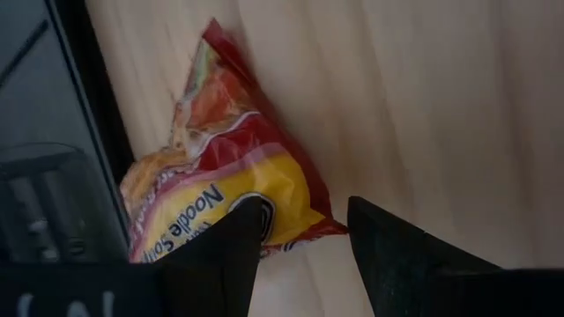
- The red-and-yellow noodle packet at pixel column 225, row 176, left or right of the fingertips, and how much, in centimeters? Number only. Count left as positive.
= +4
